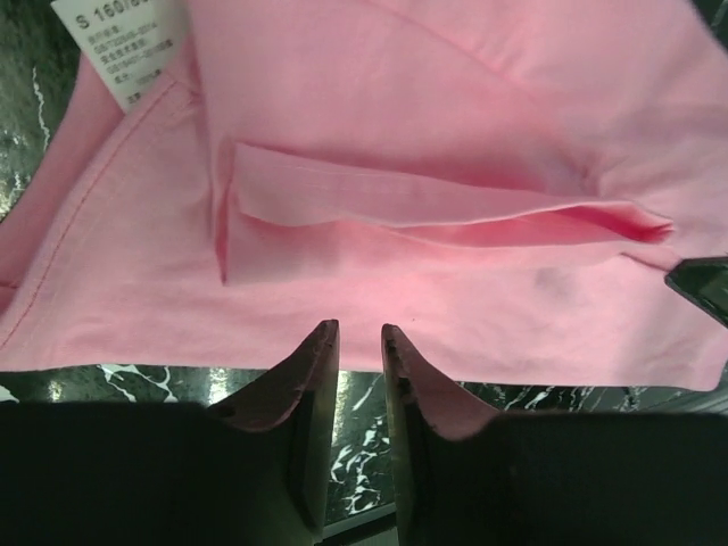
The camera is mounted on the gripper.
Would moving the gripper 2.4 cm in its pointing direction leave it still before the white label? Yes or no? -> Yes.
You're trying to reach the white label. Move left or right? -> Left.
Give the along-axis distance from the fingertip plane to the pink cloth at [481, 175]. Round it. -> ~9 cm.
